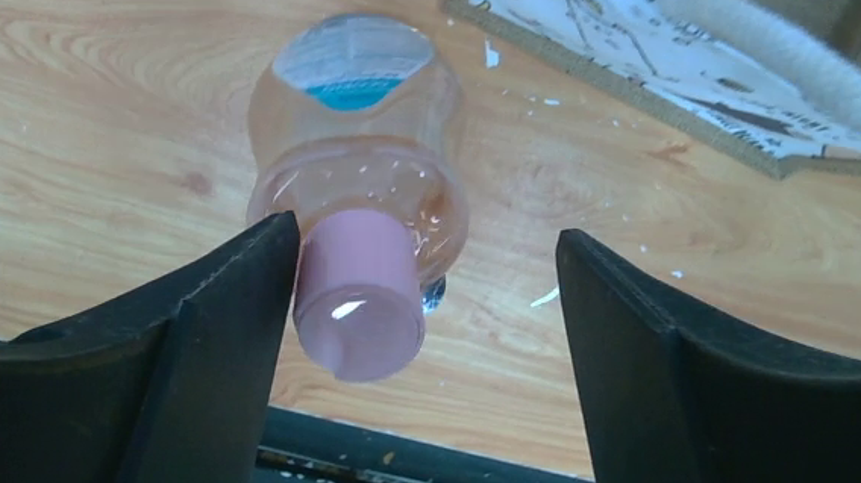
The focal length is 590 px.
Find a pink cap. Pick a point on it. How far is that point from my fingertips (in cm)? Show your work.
Where the fingertips would meet: at (426, 238), depth ≈ 14.9 cm
Pink cap: at (356, 314), depth ≈ 13.0 cm
Forward = object depth − fingertip depth = 13.0 − 14.9 = -1.9 cm
Right of the fingertips ≈ -1.5 cm
Down from the fingertips ≈ 1.4 cm
Total distance = √(forward² + right² + down²) = √((-1.9)² + (-1.5)² + 1.4²) = 2.8 cm
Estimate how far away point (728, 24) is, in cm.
14.2
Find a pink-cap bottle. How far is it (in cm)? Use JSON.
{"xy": [356, 106], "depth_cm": 19.1}
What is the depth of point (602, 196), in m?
0.335
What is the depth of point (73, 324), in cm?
8.0
